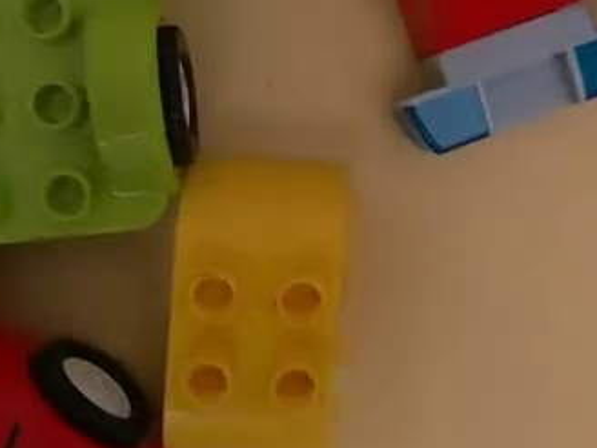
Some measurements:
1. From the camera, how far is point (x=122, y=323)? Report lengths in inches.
That's 6.2 inches.
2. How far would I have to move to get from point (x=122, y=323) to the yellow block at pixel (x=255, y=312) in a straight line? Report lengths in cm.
They're about 3.7 centimetres apart.
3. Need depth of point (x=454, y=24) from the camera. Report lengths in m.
It's 0.133 metres away.
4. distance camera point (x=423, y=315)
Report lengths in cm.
Around 16.0 centimetres.
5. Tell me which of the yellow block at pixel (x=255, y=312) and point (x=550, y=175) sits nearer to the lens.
The yellow block at pixel (x=255, y=312) is nearer the lens.
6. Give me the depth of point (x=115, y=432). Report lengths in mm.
The depth is 138 millimetres.
